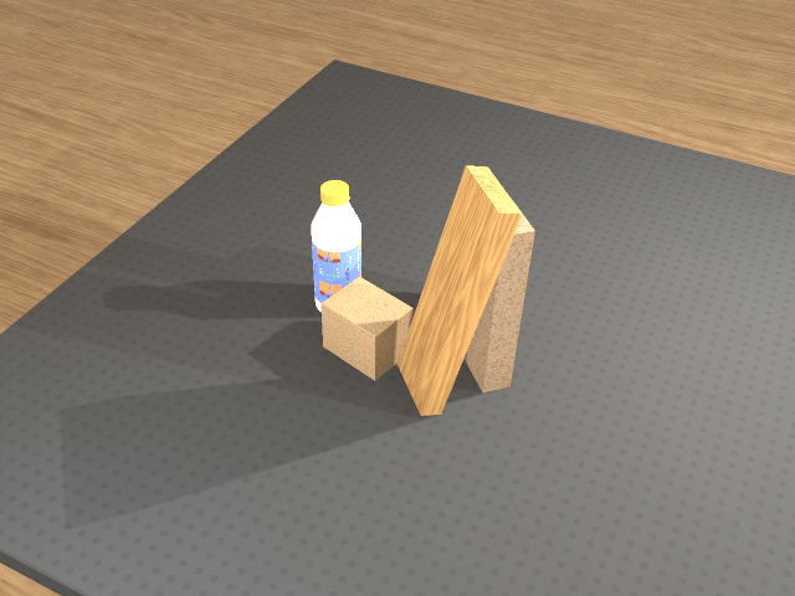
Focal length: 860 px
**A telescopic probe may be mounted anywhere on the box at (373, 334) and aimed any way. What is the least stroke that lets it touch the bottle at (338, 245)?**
approximately 1.3 centimeters

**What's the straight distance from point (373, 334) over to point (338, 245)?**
approximately 11.0 centimeters

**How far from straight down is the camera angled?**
approximately 48°

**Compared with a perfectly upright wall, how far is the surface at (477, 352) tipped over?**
approximately 0°

